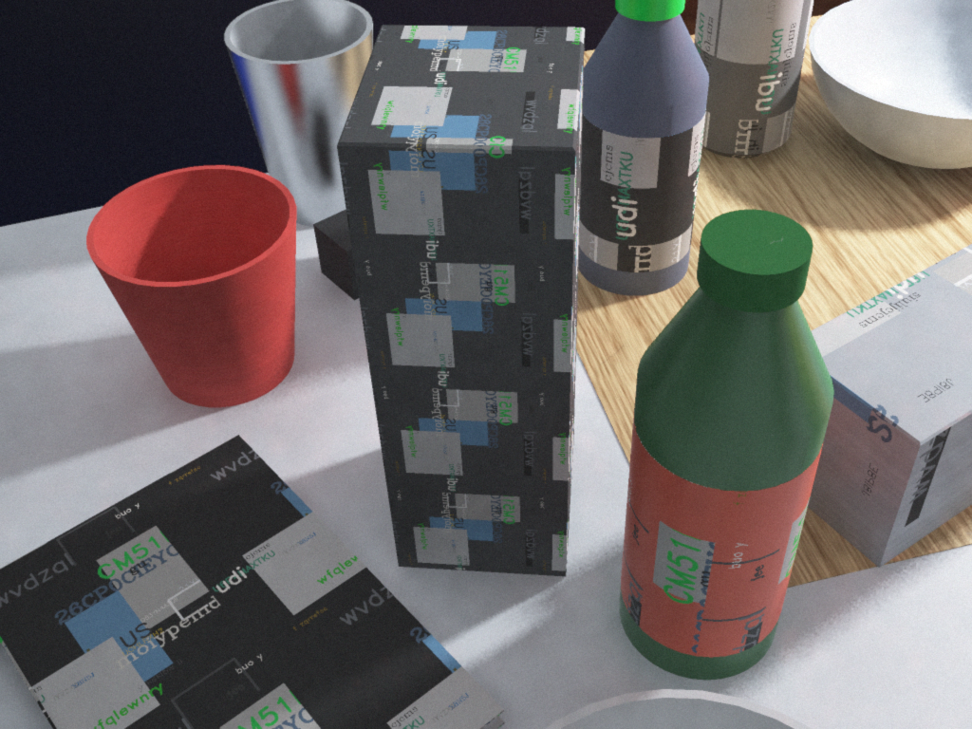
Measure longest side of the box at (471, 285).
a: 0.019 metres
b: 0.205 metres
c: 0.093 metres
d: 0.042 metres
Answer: b
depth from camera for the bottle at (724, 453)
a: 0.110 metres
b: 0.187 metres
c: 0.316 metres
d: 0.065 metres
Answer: c
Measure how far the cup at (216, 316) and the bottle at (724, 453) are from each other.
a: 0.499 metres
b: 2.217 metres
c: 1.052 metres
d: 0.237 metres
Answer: d
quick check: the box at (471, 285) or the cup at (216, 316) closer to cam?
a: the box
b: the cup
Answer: a
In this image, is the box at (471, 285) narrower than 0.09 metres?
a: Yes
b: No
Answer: a
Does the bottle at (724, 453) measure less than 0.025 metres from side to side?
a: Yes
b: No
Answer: b
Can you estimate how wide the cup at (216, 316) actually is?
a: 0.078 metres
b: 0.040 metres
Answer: a
